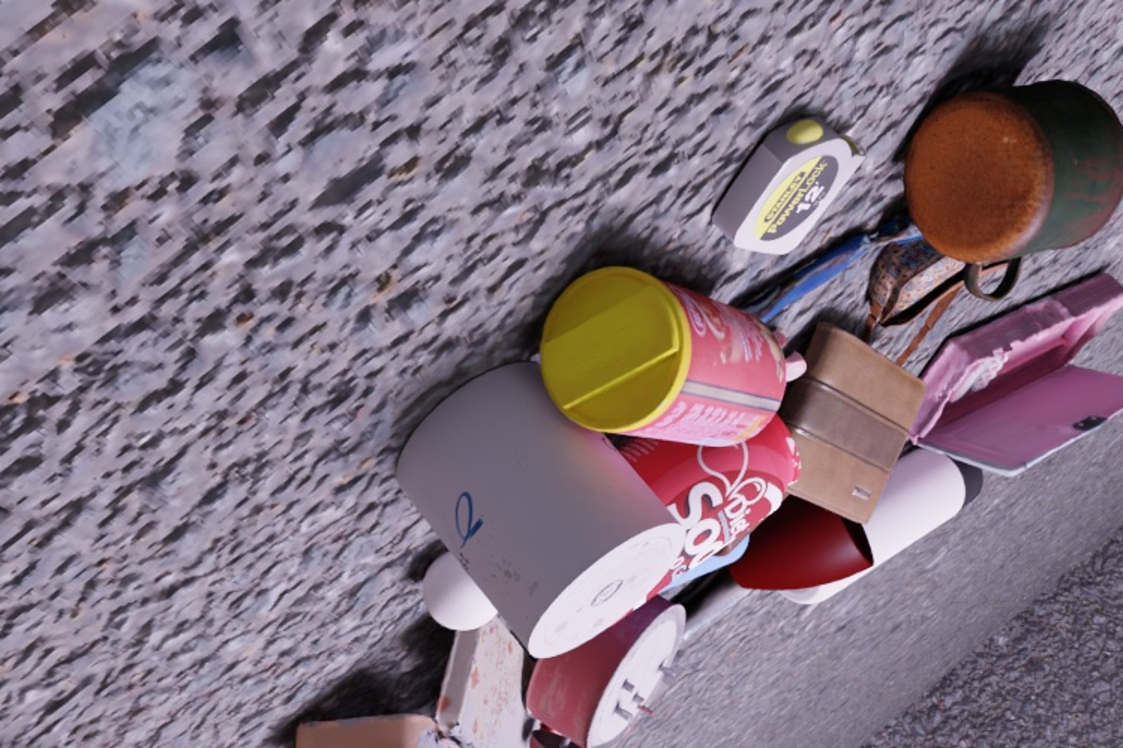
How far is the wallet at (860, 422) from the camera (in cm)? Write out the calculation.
Edge pixels: (873, 348), (804, 501)
Physical size across the view ~ 10.0 cm
Size in pixels = sqrt((873 - 804)**2 + (501 - 348)**2) = 168 px
Focal length ~ 1380 px
Depth = focal length * physical size / size in pixels = 1380 * 10.0 / 168 = 82.1 cm
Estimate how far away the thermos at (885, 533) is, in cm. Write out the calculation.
Edge pixels: (803, 605), (956, 461)
Physical size across the view ~ 16.9 cm
Size in pixels = sqrt((956 - 803)**2 + (605 - 461)**2) = 210 px
Depth = focal length * physical size / size in pixels = 1380 * 16.9 / 210 = 111.1 cm
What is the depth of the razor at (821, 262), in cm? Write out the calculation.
Edge pixels: (750, 313), (910, 220)
Physical size across the view ~ 9.5 cm
Size in pixels = sqrt((910 - 750)**2 + (313 - 220)**2) = 185 px
Depth = focal length * physical size / size in pixels = 1380 * 9.5 / 185 = 70.9 cm
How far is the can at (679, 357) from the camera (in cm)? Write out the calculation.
Edge pixels: (539, 363), (788, 363)
Physical size across the view ~ 10.9 cm
Size in pixels = 788 - 539 = 249 px
Depth = focal length * physical size / size in pixels = 1380 * 10.9 / 249 = 60.4 cm
